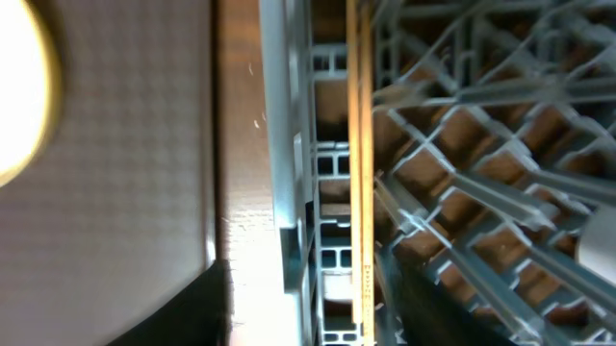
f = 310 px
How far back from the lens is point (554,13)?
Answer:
Roughly 185 mm.
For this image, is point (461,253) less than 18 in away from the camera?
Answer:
Yes.
